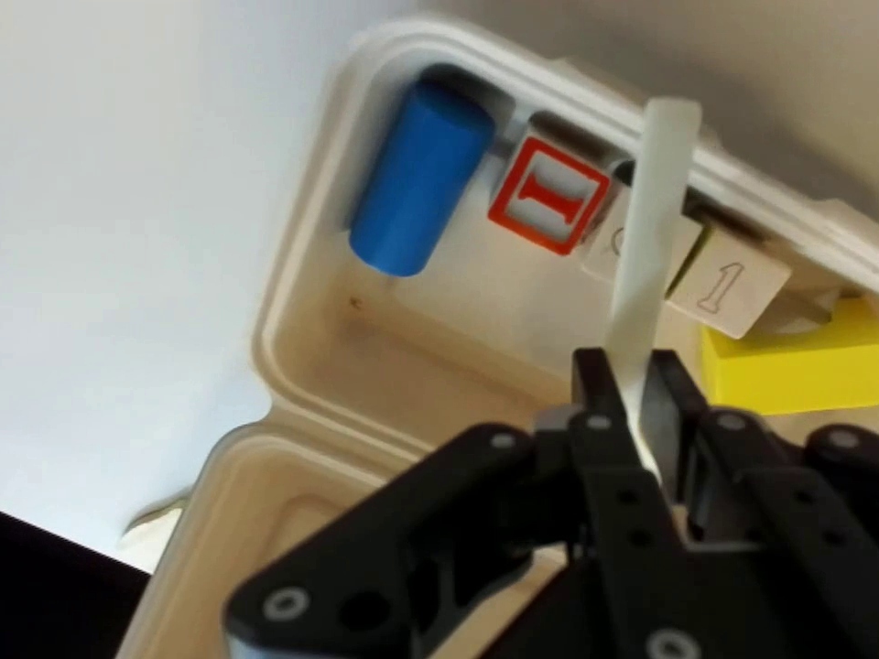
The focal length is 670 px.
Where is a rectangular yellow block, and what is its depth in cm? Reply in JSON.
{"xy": [775, 373], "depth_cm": 23.9}
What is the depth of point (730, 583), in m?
0.089
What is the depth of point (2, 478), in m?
0.368
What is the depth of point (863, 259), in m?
0.200
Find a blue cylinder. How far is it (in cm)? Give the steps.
Position in the image: (437, 143)
Edges: (374, 267), (460, 94)
Span in pixels = √((460 - 374)² + (267 - 94)²) = 193 px
Real span ≈ 6.5 cm
Depth = focal length · real span / span in pixels = 670 · 6.5 / 193 = 22.6 cm
